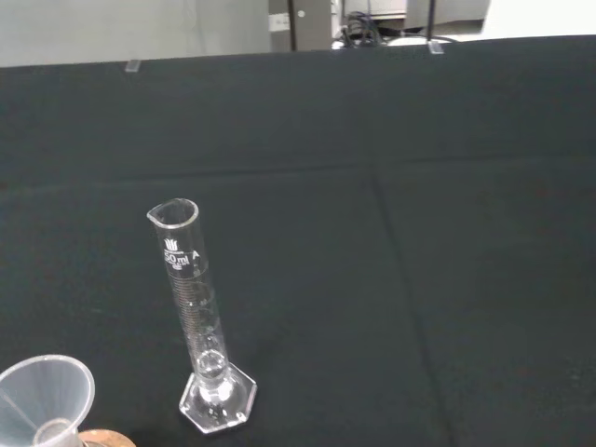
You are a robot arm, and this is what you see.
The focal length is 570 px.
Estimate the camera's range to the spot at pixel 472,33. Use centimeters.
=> Roughly 211.7 cm.
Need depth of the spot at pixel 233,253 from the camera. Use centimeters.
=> Roughly 59.3 cm.
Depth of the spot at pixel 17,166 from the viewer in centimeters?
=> Roughly 72.7 cm.
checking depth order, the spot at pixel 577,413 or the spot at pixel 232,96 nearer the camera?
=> The spot at pixel 577,413.
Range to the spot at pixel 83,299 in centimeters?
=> Roughly 55.2 cm.
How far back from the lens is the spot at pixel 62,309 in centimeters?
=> Roughly 54.3 cm.
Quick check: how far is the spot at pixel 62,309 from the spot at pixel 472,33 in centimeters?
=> Roughly 195.9 cm.
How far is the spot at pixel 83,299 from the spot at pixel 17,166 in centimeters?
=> Roughly 27.3 cm.
